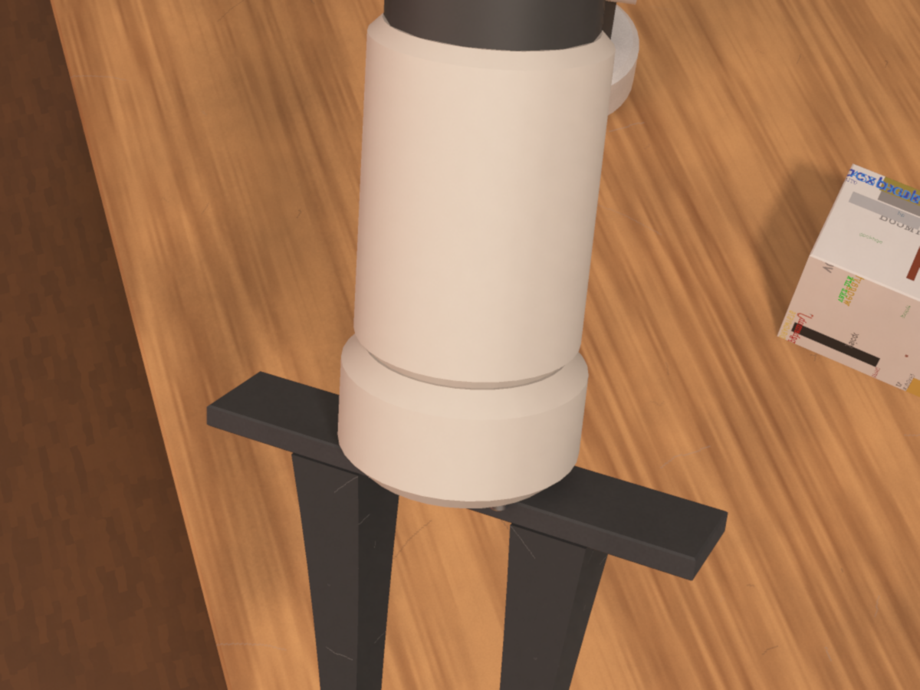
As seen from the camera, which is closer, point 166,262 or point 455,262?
point 455,262

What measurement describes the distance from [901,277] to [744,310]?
0.10m

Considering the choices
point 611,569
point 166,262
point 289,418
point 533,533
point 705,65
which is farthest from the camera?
point 705,65

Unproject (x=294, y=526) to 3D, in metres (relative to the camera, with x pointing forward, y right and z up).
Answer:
(0.728, -0.081, -0.088)

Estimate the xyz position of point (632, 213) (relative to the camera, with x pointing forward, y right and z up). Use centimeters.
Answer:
(82.4, 9.5, 7.2)

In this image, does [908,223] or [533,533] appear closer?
[533,533]

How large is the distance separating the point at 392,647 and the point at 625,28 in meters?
0.37

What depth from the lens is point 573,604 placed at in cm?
34.5

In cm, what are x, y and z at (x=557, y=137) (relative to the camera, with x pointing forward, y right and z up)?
(30.2, 2.0, 4.2)

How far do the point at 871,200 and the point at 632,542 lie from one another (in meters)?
0.45

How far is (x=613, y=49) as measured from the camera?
1.024 ft

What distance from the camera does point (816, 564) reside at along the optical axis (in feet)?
2.37

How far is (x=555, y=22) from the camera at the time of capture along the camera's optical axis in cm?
29.4

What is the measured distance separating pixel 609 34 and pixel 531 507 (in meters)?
0.53

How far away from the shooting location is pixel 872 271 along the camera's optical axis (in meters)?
0.71

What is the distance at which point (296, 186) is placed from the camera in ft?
2.72

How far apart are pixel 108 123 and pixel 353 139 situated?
0.14 meters

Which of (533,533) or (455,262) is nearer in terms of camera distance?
(455,262)

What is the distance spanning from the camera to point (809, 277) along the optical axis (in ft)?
2.41

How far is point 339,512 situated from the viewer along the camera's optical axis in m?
0.37

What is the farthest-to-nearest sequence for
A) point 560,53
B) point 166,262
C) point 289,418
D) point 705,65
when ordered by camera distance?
1. point 705,65
2. point 166,262
3. point 289,418
4. point 560,53

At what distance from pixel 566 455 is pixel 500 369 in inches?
1.28

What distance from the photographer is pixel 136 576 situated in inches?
62.63
